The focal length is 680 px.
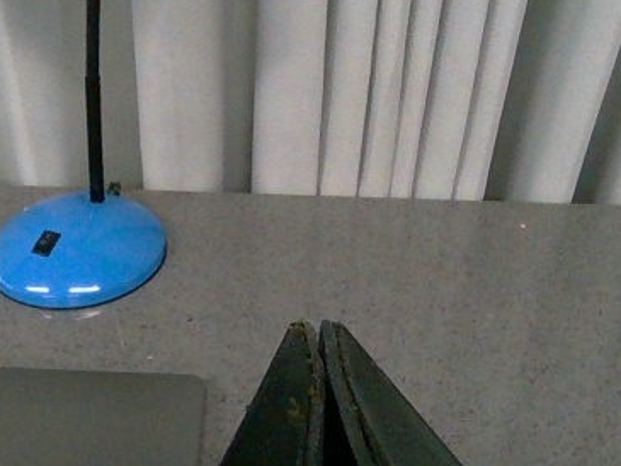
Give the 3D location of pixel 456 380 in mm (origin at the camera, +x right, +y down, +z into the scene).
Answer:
(93, 94, 455)

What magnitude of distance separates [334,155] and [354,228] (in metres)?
0.069

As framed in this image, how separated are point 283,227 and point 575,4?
0.981ft

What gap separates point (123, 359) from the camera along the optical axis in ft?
1.462

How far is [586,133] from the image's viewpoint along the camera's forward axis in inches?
24.34

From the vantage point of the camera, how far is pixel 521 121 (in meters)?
0.635

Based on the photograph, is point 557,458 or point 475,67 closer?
point 557,458

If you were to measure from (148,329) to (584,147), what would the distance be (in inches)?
16.41

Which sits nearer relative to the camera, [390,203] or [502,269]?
[502,269]

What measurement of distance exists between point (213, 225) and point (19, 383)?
8.83 inches

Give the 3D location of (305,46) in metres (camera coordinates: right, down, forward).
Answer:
(-0.004, -0.149, 0.536)

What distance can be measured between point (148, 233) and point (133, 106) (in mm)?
137

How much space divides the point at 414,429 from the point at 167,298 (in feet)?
1.439

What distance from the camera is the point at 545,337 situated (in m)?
0.498

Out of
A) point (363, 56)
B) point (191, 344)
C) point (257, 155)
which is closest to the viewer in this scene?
point (191, 344)

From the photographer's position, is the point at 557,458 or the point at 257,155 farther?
the point at 257,155

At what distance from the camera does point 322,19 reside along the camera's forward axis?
52.4 cm

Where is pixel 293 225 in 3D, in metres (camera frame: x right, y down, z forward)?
(-0.016, -0.007, 0.595)

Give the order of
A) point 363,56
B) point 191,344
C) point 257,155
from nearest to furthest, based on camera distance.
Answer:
point 191,344 → point 363,56 → point 257,155

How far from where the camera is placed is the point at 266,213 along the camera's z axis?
608 mm

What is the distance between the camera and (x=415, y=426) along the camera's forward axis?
0.079 meters

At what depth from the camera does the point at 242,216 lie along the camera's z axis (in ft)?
1.967

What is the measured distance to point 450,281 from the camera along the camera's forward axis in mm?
544
